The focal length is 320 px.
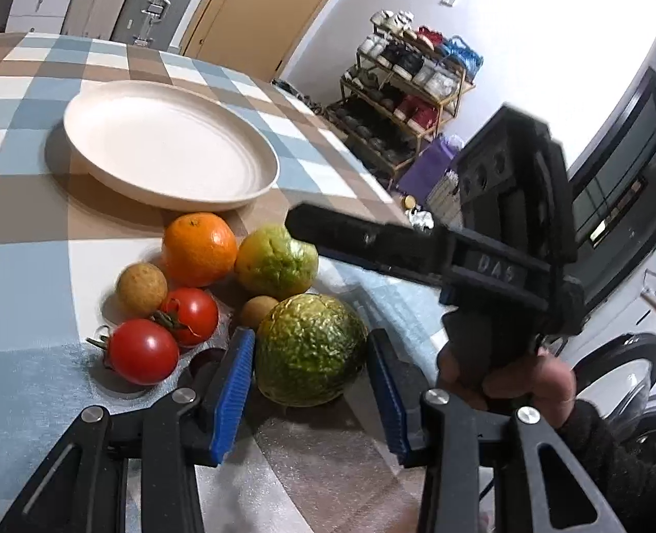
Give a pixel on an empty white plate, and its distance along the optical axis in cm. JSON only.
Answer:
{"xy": [169, 141], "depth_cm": 31.1}

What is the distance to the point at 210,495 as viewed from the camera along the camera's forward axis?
129mm

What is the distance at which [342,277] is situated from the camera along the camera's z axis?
0.34 m

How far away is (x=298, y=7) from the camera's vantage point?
2.50m

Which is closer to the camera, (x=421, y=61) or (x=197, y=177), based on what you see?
(x=197, y=177)

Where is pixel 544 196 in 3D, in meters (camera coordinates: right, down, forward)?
(0.111, -0.034, 0.132)

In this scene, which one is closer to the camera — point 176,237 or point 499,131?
point 499,131

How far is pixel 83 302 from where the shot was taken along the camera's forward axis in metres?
0.16

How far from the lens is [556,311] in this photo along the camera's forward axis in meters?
0.12

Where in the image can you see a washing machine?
(653, 394)

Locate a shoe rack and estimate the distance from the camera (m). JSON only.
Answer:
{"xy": [412, 84], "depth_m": 1.833}

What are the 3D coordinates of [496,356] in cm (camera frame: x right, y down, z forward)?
(8.8, 4.7, 14.4)

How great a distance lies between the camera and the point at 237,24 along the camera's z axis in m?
2.34

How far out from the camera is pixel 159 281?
173mm

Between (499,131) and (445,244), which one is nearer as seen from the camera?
(445,244)

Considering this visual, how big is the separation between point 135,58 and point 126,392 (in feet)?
2.00

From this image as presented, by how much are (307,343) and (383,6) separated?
11.175ft

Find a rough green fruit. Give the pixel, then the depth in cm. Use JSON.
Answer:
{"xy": [311, 355], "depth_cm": 11.0}

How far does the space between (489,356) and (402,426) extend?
0.329 feet

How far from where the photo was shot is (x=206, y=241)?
0.613ft

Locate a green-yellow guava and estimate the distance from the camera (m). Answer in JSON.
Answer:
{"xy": [276, 260], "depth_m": 0.200}

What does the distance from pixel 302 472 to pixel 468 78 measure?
7.602ft
